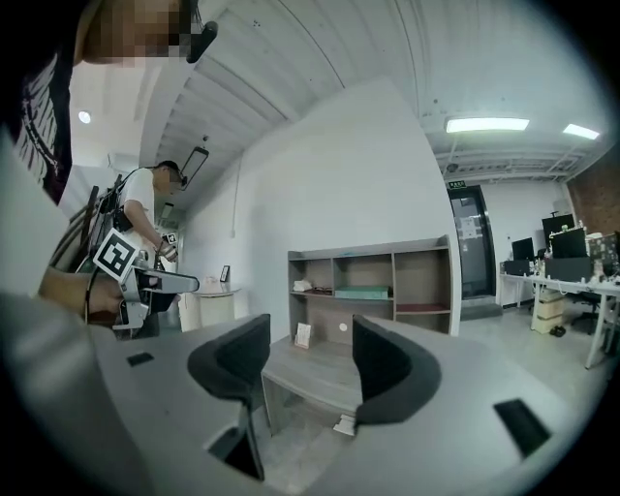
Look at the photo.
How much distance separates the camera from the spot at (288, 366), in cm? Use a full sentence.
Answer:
The spot at (288, 366) is at a depth of 58.7 cm.
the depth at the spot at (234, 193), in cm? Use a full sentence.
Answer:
The spot at (234, 193) is at a depth of 171.2 cm.
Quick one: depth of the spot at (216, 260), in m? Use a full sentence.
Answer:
The spot at (216, 260) sits 1.812 m from the camera.
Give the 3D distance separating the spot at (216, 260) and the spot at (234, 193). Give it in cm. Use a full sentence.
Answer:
Measured in 3D, the distance from the spot at (216, 260) to the spot at (234, 193) is 94.0 cm.
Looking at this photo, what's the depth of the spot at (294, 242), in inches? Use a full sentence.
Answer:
Looking through the camera, the spot at (294, 242) is about 42.6 in away.
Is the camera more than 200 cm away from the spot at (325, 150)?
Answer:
Nope.
